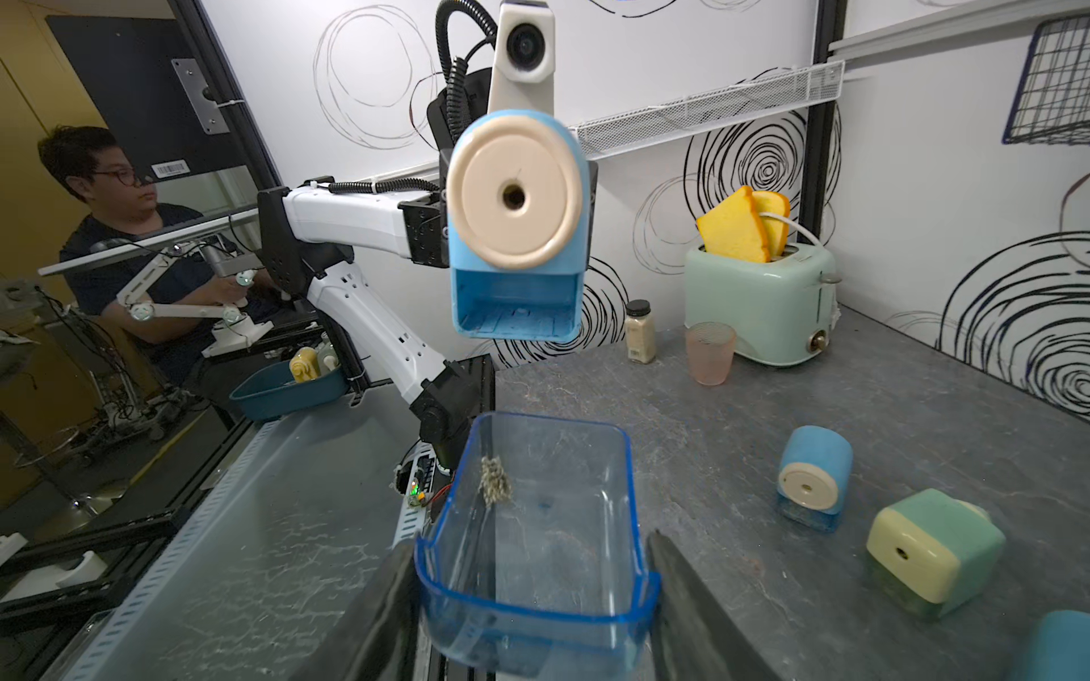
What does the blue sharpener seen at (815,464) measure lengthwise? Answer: Approximately 9.7 cm.
